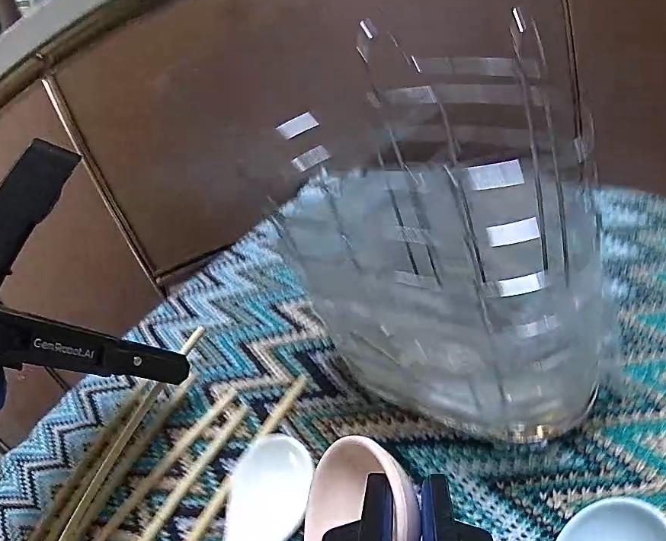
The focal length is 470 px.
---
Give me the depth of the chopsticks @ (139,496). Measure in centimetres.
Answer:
24.3 centimetres
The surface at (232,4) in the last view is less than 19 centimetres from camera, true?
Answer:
no
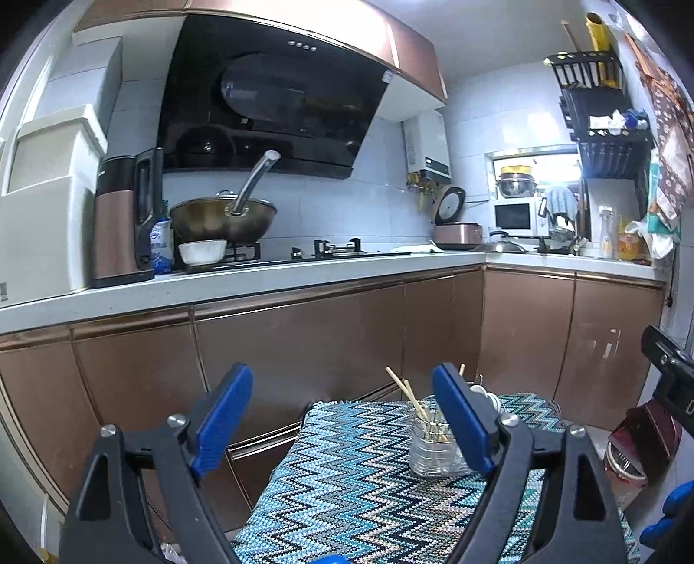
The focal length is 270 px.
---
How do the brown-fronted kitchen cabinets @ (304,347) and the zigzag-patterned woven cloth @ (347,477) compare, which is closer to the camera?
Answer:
the zigzag-patterned woven cloth
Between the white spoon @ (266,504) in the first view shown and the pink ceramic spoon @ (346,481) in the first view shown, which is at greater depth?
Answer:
the white spoon
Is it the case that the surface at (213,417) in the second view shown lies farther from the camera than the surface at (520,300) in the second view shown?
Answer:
no
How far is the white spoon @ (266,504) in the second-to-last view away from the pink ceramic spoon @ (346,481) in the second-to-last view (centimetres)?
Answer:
9.1 centimetres
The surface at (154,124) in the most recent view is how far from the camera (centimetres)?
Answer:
69.8 centimetres
